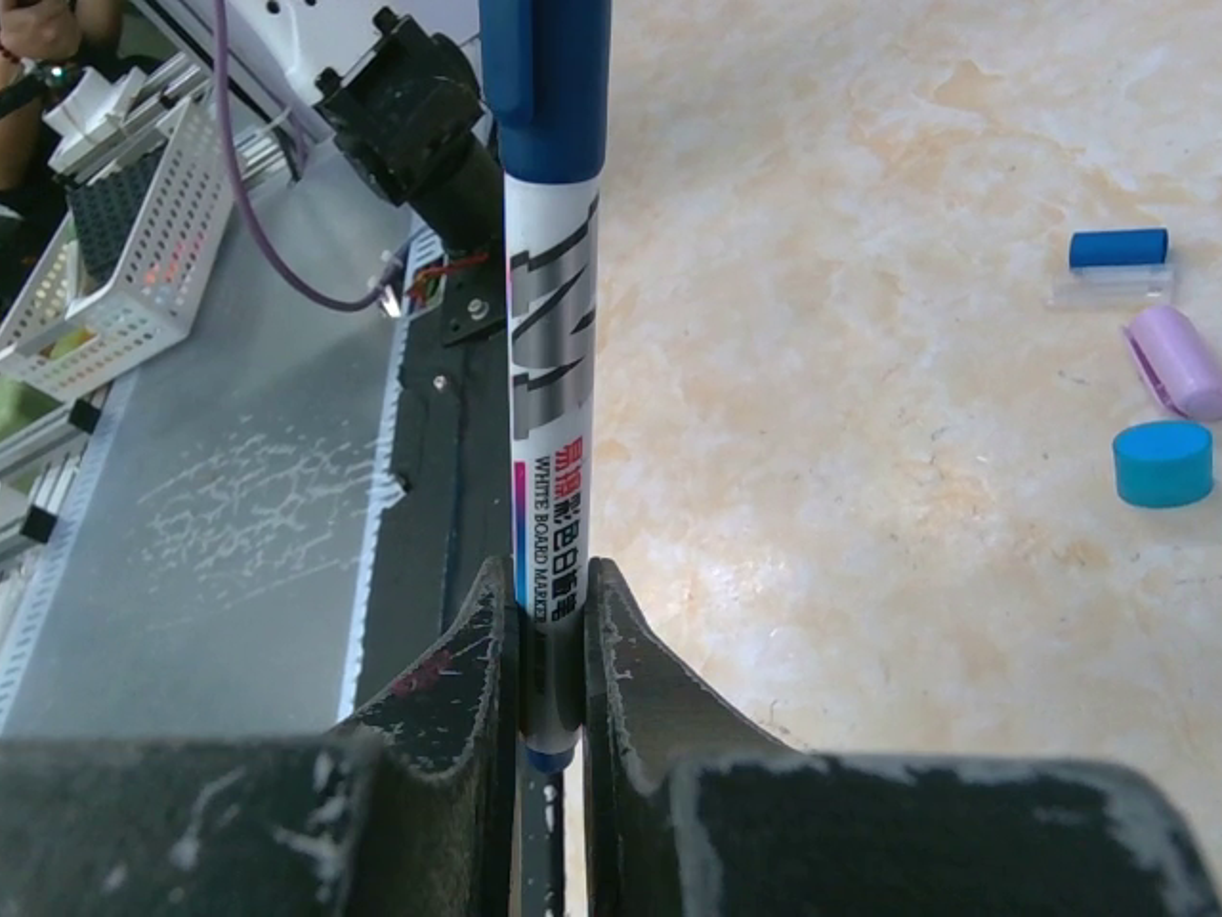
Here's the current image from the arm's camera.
Figure out the length of the lilac highlighter. Give it in centimeters. Tell me briefly.
Along its longest axis, the lilac highlighter measures 4.2 cm.
From this vantage point, how far off is the lilac highlighter, in centimeters? Tell me briefly.
Looking through the camera, the lilac highlighter is about 26.8 cm away.
